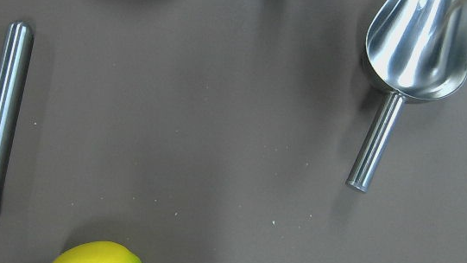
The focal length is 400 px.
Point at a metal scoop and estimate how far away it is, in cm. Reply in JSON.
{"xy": [419, 38], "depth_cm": 38.6}
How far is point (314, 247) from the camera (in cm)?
38.9
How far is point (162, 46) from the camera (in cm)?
42.3
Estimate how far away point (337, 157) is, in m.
0.399
